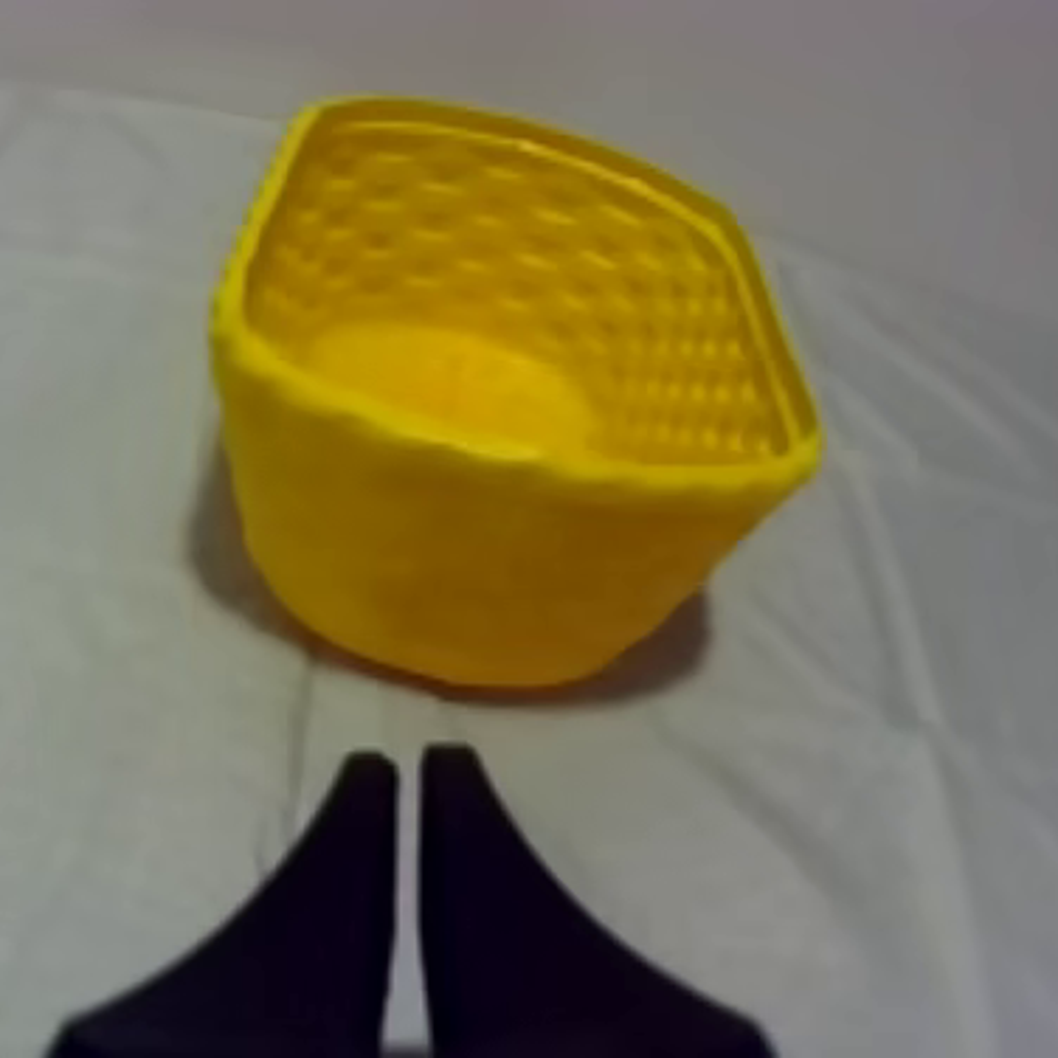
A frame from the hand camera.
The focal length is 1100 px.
Would the basket go between two walls 4 in apart? Answer yes or no.
=> No.
What's the depth of the basket in this frame?
=> 11.1 in.
